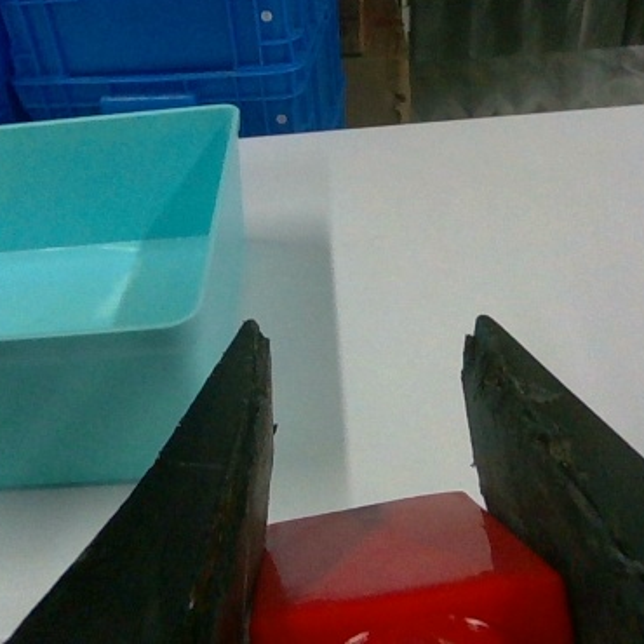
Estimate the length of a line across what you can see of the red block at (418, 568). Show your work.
Physical span ≈ 3.1 cm
Endpoints: (261, 568), (550, 568)
Span in pixels = 550 − 261 = 289 px
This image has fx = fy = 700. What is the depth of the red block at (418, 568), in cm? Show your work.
Distance = focal length × physical span / span in pixels = 700 × 3.1 / 289 = 7.5 cm
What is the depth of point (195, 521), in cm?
6.9
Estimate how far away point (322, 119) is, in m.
0.834
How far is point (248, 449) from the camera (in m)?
0.080
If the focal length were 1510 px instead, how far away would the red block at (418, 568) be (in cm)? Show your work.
Distance = focal length × physical span / span in pixels = 1510 × 3.1 / 289 = 16.2 cm
